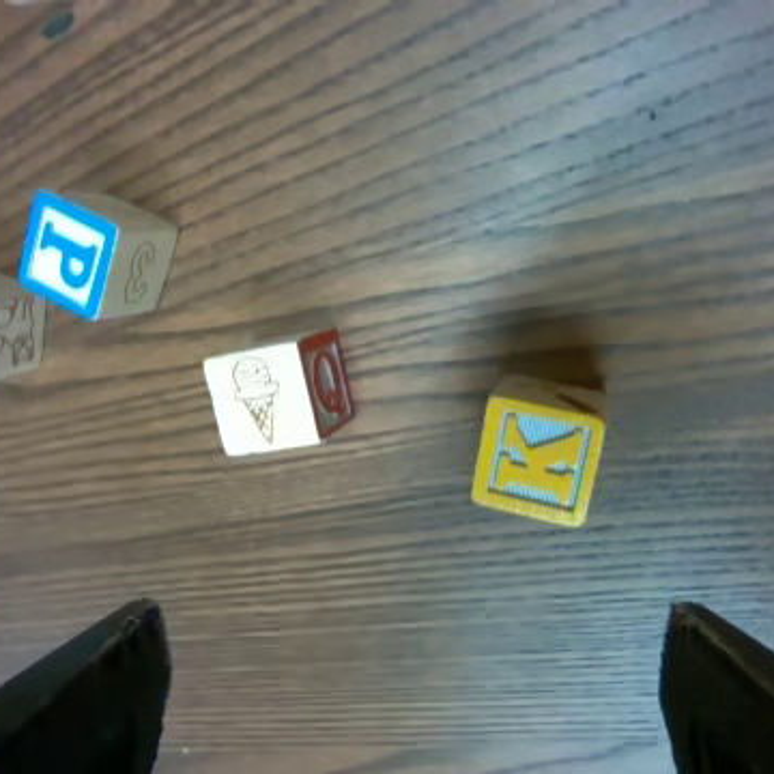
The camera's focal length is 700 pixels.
- jaw tips to the pale block at (99, 244) forward along the tool axis: 124 millimeters
- alignment offset from the gripper axis to the pale block at (99, 244): 89 millimeters left, 25 millimeters up
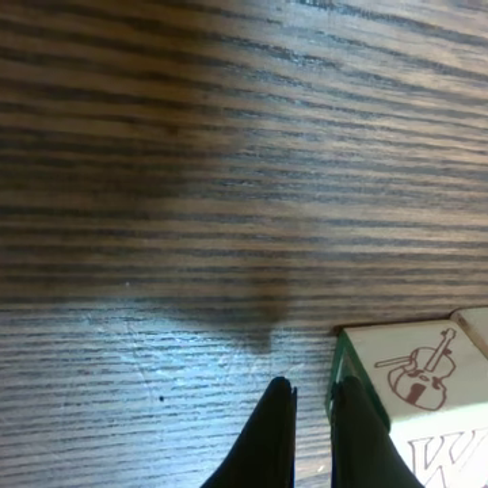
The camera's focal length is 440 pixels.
- alignment offset from the gripper axis to the whitish violin-marked block at (443, 397): 29 millimeters right, 5 millimeters up
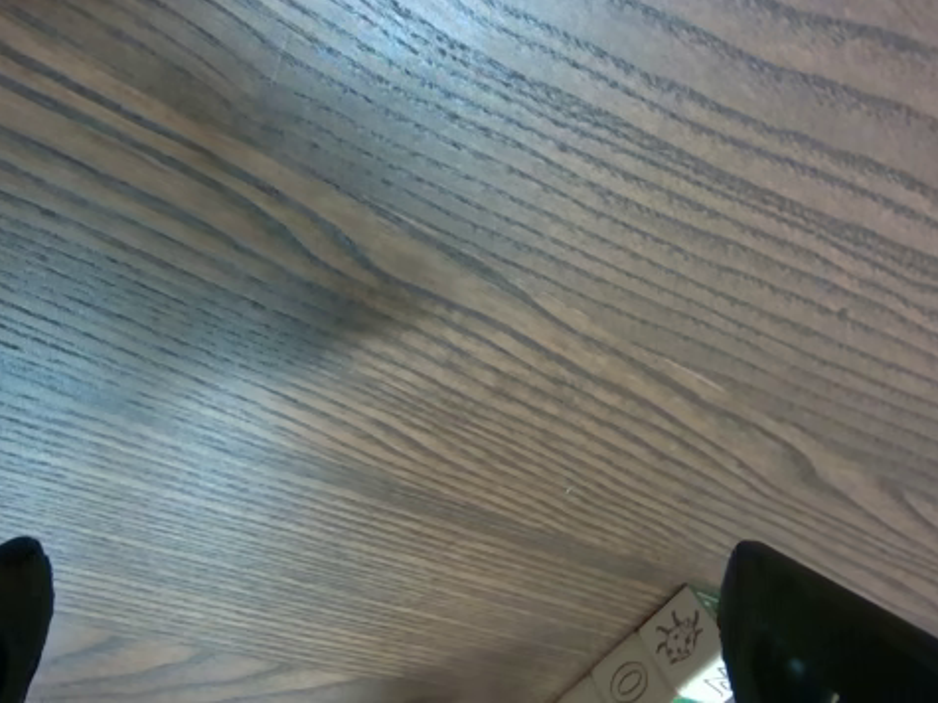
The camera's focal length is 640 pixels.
- alignment offset from the gripper axis to the whitish block at (682, 630): 122 millimeters right, 140 millimeters down
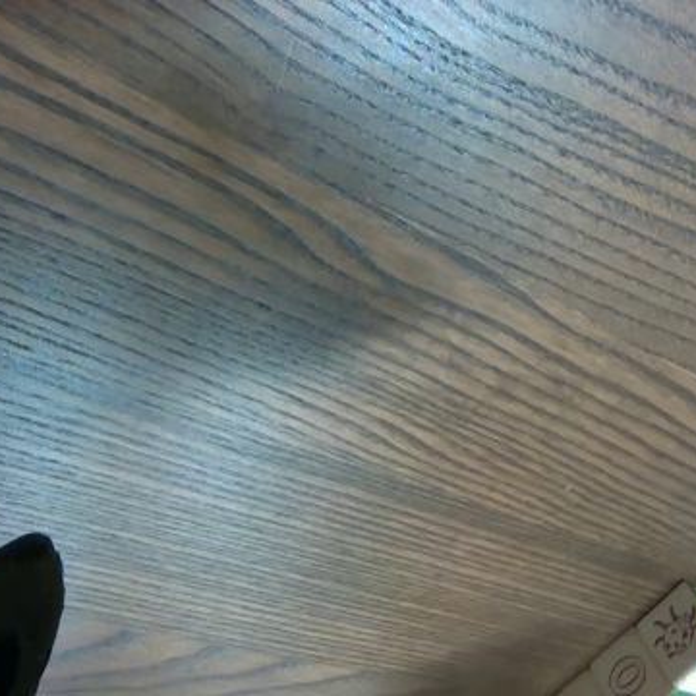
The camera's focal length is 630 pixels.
- alignment offset from the gripper axis to the whitish block at (675, 627): 121 millimeters right, 142 millimeters down
